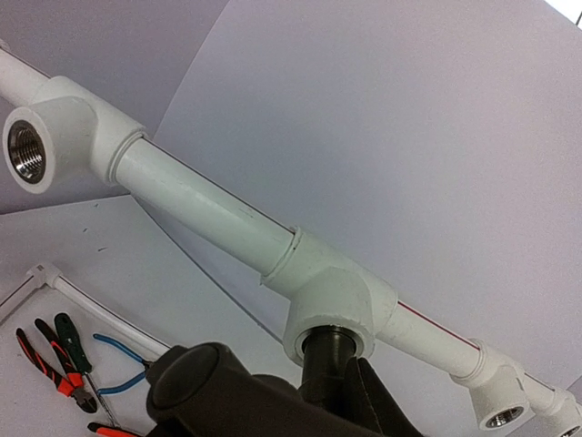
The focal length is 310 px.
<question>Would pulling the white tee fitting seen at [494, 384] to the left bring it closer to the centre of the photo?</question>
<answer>Yes</answer>
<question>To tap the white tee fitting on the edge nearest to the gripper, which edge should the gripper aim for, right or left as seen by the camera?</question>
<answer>Left</answer>
